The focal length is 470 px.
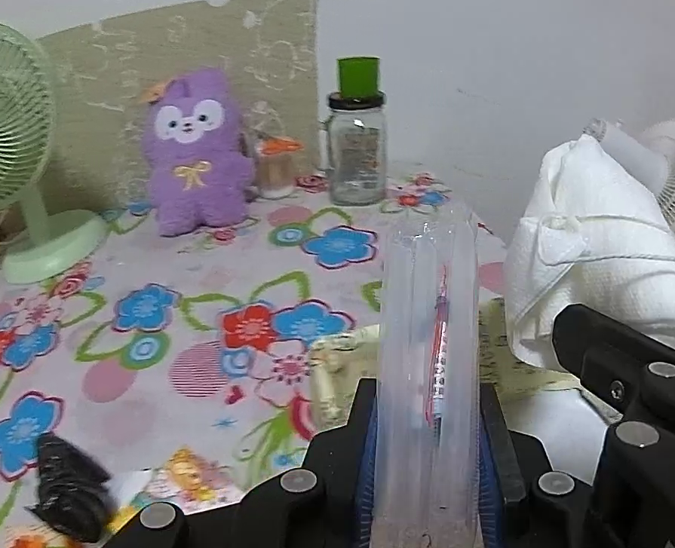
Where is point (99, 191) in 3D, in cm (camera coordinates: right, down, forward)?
(-37.4, -12.4, 64.8)

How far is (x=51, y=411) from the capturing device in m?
0.324

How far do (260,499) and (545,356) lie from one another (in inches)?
3.45

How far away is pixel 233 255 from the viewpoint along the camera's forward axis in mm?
509

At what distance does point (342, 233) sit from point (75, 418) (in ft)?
1.142

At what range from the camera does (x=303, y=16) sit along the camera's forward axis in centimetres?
58.5

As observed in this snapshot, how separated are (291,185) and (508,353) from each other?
45.0 cm

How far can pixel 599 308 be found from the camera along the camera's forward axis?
0.340 feet

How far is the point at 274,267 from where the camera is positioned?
0.483 metres

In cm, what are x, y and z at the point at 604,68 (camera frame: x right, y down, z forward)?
(47.9, -39.0, 69.6)

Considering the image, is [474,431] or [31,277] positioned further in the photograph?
[31,277]

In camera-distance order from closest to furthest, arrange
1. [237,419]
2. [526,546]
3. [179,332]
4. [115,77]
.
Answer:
[526,546], [237,419], [179,332], [115,77]

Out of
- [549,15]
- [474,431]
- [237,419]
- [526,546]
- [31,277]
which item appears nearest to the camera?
[526,546]

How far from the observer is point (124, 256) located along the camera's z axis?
0.531m

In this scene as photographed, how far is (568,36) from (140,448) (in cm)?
83.6

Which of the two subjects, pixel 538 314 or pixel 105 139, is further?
pixel 105 139

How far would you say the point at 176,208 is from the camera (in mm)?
545

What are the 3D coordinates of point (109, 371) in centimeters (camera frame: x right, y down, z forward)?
(-20.0, 8.2, 36.2)

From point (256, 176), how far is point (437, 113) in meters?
0.307

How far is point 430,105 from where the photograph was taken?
2.258 feet

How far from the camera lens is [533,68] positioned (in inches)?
26.82

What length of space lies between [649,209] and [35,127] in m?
0.528

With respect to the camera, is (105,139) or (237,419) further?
(105,139)
